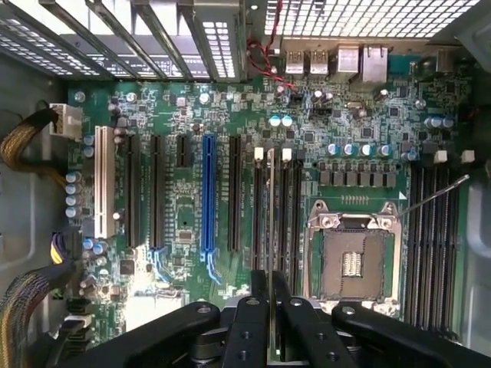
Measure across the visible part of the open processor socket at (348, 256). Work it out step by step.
True size ≈ 7.6 cm
Edge pixels: (305, 255), (400, 259)
Size in pixels = √((400 − 305)² + (259 − 255)²) = 95 px
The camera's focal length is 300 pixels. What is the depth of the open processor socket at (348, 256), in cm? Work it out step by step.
Depth = focal length × true size ÷ size in pixels = 300 × 7.6 ÷ 95 = 24.0 cm
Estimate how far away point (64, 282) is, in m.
0.19
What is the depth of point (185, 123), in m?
0.24
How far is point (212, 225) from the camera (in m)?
0.24
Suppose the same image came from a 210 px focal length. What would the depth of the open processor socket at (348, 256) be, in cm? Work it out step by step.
Depth = focal length × true size ÷ size in pixels = 210 × 7.6 ÷ 95 = 16.8 cm
